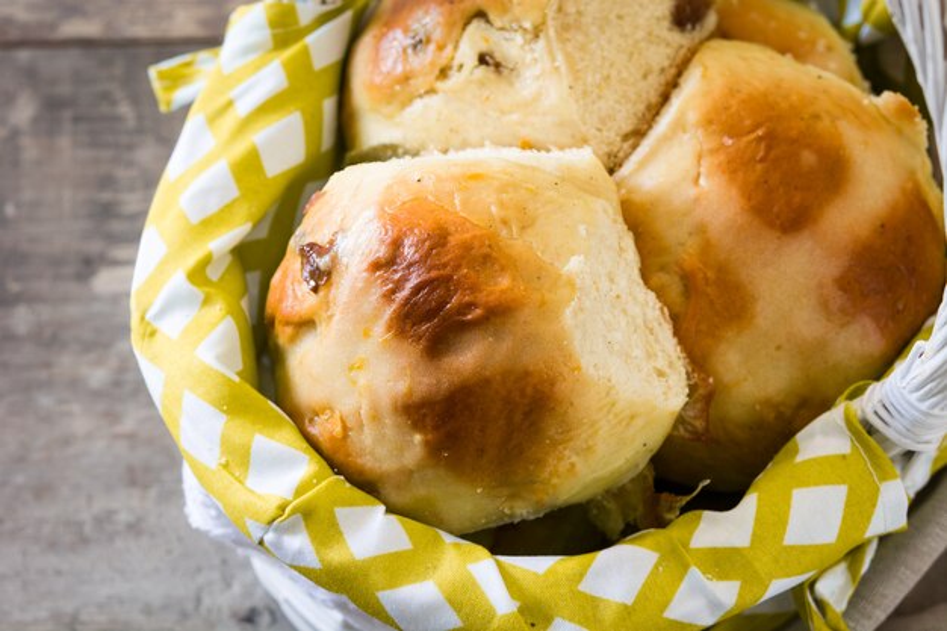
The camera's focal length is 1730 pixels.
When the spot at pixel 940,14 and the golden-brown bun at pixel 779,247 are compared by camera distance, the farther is the golden-brown bun at pixel 779,247.
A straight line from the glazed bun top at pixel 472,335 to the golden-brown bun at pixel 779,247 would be 7 centimetres long.
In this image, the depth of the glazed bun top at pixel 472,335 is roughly 32 centimetres.
